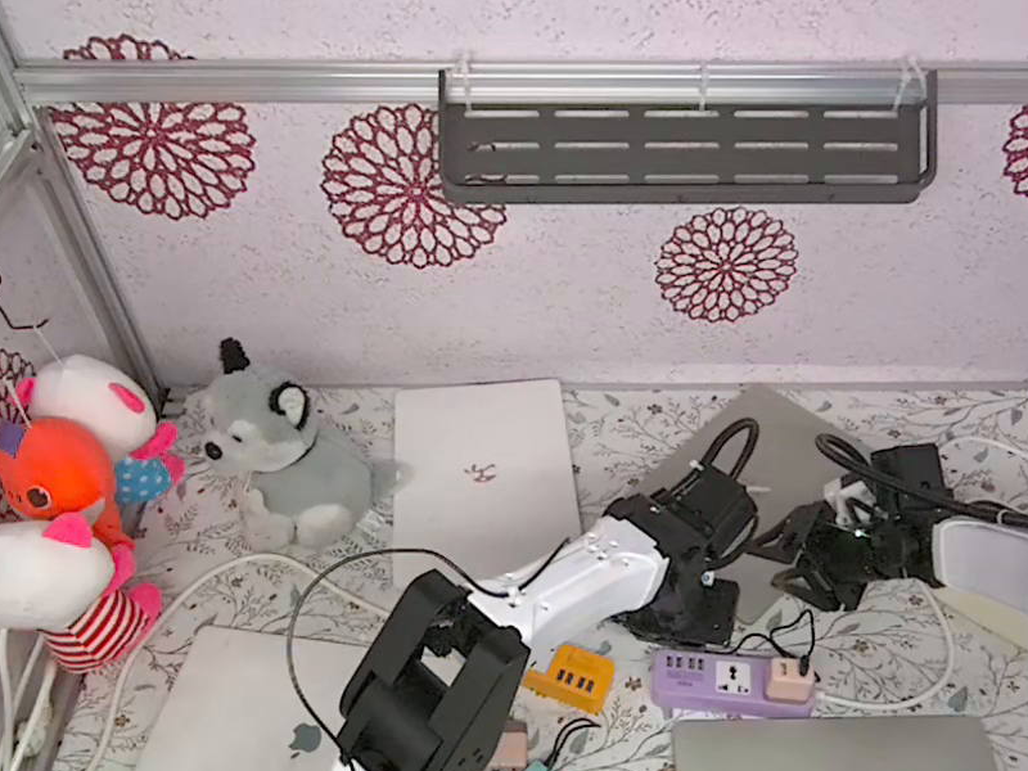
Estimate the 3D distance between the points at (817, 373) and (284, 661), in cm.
88.6
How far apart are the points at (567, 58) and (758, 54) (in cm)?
18.9
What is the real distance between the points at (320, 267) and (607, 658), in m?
0.57
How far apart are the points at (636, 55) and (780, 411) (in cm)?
48.2
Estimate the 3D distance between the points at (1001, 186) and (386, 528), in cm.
78.9
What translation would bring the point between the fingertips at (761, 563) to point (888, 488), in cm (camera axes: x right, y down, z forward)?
8.6, -8.1, -15.0
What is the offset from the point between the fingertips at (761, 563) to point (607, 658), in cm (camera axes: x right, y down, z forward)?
-16.8, 9.5, -4.3
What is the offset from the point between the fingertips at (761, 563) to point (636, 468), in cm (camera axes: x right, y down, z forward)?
-12.5, -10.4, 12.6
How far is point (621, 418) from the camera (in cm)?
120.8
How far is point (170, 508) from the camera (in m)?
1.12
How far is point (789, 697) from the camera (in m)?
0.92
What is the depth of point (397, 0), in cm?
90.0
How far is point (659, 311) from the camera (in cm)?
119.8
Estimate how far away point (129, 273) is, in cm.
113.6
